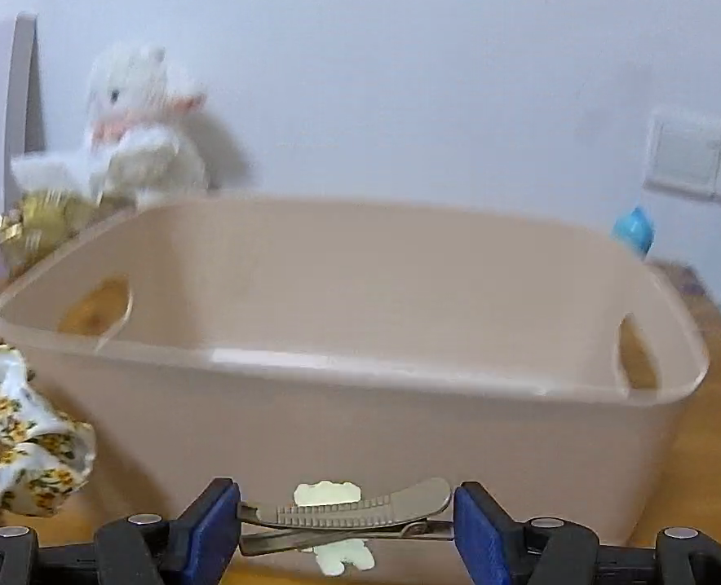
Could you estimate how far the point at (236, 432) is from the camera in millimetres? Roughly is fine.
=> 203
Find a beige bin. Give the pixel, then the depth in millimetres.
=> (353, 403), 188 mm
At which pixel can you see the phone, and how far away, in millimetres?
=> Not in view
